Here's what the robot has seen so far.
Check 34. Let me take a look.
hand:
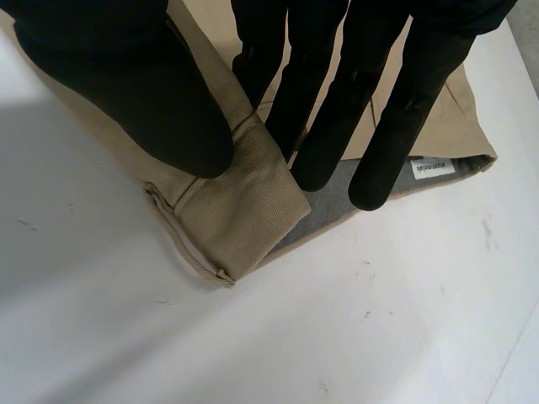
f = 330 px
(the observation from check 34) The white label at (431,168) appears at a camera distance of 30.4 cm.
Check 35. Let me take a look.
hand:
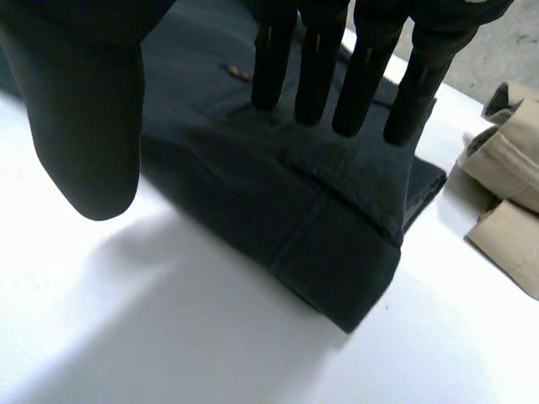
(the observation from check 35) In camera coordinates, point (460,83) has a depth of 58.6 cm.
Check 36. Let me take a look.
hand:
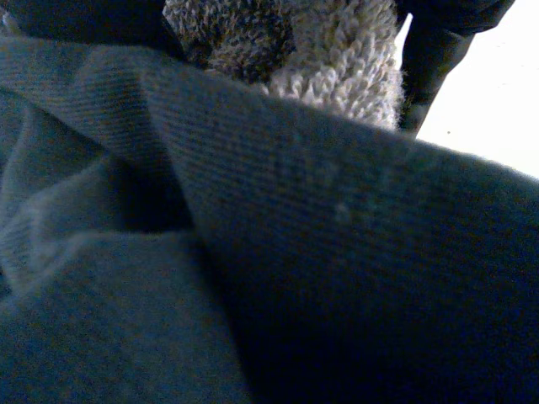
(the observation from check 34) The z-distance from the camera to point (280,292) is 18.5 cm.
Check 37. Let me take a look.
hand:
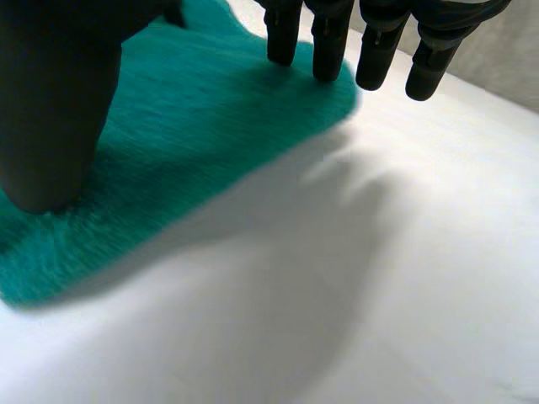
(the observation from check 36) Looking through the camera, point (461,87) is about 53.0 cm away.
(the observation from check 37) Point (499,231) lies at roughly 19.6 cm from the camera.
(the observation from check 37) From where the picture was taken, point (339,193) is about 18.4 cm away.
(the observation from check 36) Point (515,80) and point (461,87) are 7.9 cm apart.
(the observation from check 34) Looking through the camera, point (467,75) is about 40.1 cm away.
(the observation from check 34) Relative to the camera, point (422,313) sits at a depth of 25.2 cm.
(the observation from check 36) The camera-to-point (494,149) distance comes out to 50.1 cm.
